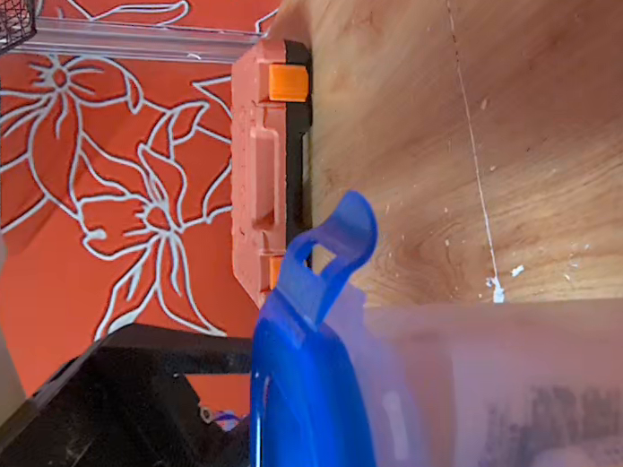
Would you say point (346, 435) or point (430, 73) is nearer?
point (346, 435)

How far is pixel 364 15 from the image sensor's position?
484mm

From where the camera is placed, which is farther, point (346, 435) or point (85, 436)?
point (85, 436)

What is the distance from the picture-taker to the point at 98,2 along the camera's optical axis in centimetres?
79.8

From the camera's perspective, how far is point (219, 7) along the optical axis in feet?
2.71

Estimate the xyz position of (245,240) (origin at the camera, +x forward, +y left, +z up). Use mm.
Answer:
(713, 77, -8)

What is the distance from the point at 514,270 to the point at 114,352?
0.19m

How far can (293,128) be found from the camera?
0.63 m

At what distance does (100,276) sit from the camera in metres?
0.83

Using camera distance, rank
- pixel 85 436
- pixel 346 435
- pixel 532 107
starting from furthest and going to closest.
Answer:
1. pixel 532 107
2. pixel 85 436
3. pixel 346 435

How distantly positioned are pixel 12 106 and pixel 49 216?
0.483ft

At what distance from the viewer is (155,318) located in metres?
0.85

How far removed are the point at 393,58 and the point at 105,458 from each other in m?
0.32

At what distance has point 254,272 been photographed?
677 mm

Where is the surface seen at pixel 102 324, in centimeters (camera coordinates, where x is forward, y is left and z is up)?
(82.6, 28.1, -11.5)

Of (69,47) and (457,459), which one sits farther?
(69,47)

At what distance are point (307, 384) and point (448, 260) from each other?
0.26 meters

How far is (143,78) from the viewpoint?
879mm

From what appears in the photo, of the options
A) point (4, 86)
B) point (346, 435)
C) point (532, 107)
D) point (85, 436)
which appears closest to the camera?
point (346, 435)

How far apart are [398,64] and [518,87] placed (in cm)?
14.7

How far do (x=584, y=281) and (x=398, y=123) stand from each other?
0.20 m

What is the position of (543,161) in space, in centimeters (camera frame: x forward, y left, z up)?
(26.9, -10.6, 3.0)

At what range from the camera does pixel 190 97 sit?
894 millimetres
